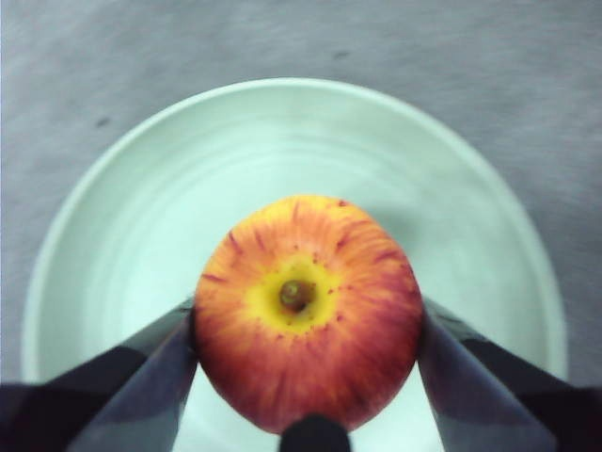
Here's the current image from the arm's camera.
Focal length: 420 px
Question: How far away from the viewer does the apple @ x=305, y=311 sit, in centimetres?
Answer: I'd say 11.0 cm.

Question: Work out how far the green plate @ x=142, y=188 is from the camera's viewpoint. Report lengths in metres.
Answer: About 0.201 m.

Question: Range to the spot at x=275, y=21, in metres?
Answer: About 0.211 m.

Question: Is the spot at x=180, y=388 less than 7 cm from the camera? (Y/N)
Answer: N

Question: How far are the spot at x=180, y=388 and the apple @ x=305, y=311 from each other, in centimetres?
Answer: It comes to 3.7 cm.

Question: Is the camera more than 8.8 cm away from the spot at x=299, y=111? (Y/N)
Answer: Y

